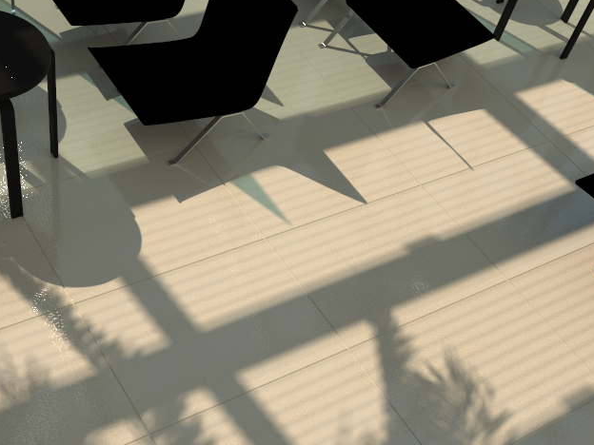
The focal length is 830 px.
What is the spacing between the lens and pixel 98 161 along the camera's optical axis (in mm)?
4773

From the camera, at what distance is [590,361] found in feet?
14.7

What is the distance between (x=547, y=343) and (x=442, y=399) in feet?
2.55

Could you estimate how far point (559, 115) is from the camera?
5983mm

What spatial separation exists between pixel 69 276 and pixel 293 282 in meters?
1.17

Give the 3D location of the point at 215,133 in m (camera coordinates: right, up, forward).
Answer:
(-0.50, 0.53, 5.14)

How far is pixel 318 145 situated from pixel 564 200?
1579mm

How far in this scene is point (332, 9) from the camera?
634 centimetres

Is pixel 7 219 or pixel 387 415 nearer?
pixel 387 415

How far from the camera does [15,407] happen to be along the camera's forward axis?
3.59m

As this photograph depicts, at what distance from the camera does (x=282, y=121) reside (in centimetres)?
535

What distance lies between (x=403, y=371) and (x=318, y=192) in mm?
1284

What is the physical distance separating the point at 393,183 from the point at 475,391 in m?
1.50

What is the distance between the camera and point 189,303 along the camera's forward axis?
13.8ft

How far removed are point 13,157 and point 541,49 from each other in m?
4.13

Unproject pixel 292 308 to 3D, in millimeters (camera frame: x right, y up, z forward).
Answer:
(-22, -448, 4309)

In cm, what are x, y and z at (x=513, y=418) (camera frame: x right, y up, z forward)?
(108, -98, 410)

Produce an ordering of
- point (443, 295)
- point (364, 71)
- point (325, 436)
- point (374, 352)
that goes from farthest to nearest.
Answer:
point (364, 71) > point (443, 295) > point (374, 352) > point (325, 436)

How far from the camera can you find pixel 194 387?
385cm

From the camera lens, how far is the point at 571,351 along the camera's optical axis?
4.49 meters

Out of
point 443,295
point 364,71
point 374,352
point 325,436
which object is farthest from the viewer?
point 364,71

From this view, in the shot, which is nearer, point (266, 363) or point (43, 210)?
point (266, 363)
